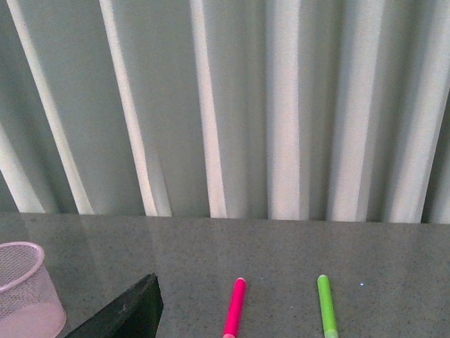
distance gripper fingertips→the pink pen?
Around 35.9 cm
